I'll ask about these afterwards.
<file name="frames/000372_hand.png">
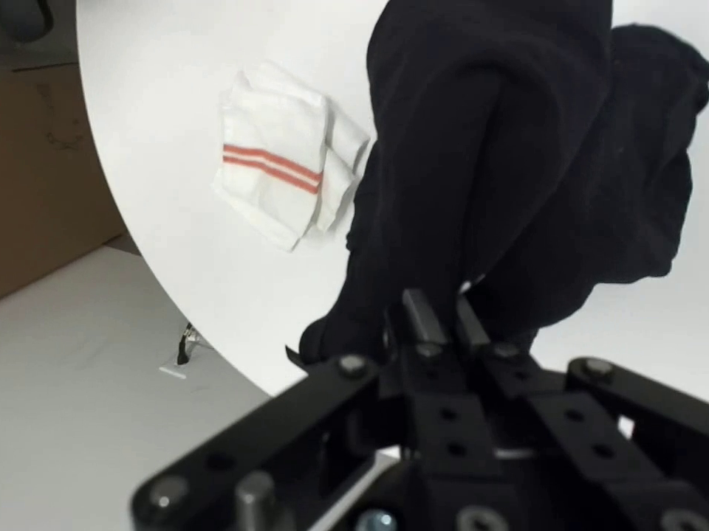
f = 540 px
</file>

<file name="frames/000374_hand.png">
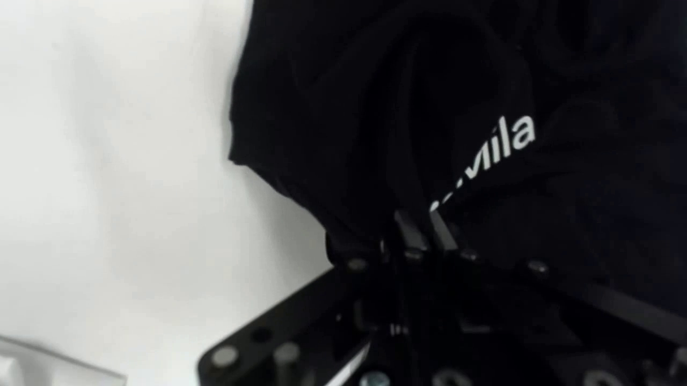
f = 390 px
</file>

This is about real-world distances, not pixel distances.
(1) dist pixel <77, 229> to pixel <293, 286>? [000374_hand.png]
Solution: About 5.5 inches.
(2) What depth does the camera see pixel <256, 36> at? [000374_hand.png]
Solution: I'd estimate 8.4 inches.
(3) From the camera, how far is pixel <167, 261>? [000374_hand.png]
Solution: 10.2 inches, roughly.
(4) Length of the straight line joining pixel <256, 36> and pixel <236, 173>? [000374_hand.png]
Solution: I'd say 3.2 inches.
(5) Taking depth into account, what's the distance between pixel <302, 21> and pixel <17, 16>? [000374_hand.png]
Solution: My estimate is 5.8 inches.
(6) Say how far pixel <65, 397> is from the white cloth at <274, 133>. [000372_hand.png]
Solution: About 32.8 inches.
